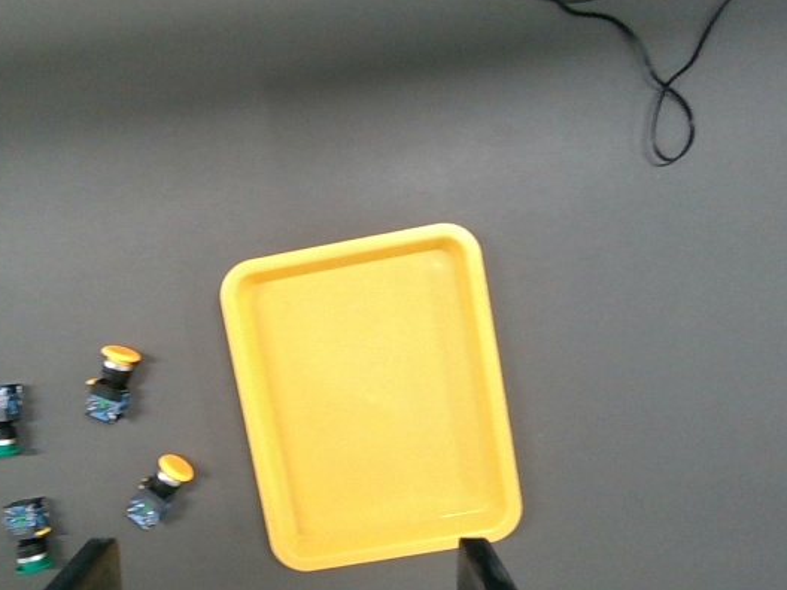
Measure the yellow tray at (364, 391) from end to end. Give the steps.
Physical size ≈ 33.9 cm
Endpoints: (344, 242), (401, 556)
Size in pixels = √((401 - 344)² + (556 - 242)²) = 319 px
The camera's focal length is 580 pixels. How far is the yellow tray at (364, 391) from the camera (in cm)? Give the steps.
Depth = focal length · physical size / size in pixels = 580 · 33.9 / 319 = 61.6 cm
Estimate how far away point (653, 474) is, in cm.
61.7
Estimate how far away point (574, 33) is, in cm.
58.2
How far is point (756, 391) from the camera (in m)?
0.603
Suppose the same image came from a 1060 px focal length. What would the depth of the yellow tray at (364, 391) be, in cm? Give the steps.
Depth = focal length · physical size / size in pixels = 1060 · 33.9 / 319 = 112.6 cm
